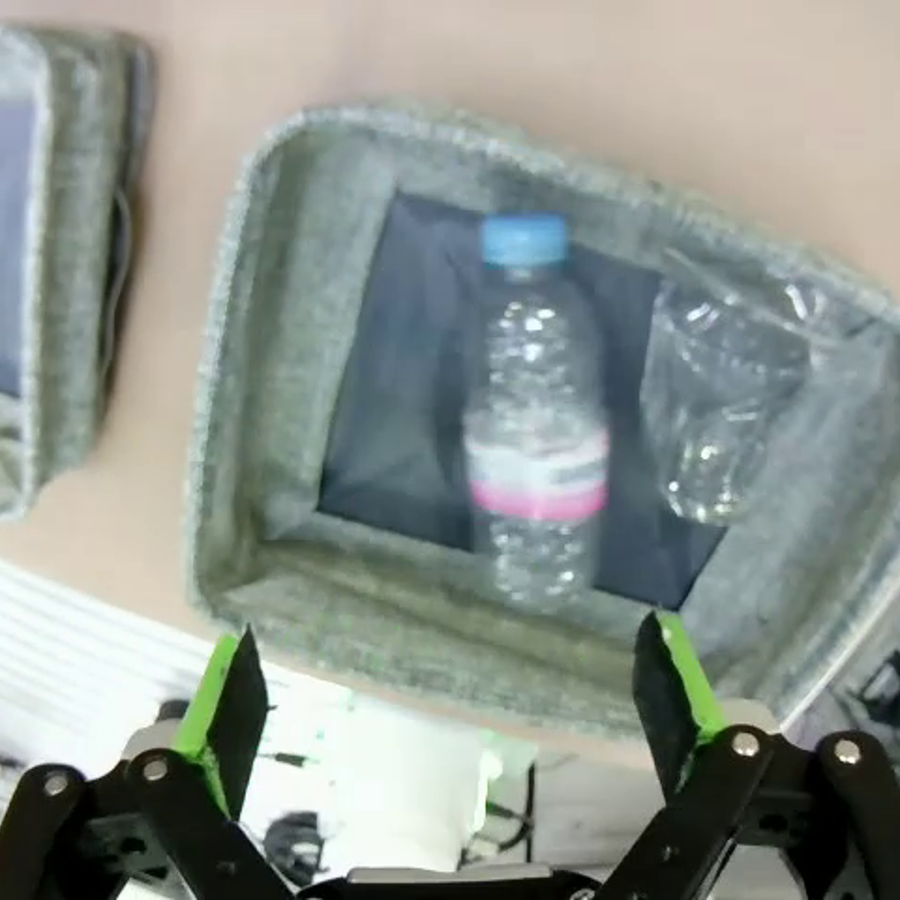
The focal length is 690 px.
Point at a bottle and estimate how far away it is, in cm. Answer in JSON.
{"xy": [537, 439], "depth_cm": 25.7}
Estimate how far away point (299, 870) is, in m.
0.759
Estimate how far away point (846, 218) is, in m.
0.252
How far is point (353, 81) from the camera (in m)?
0.252
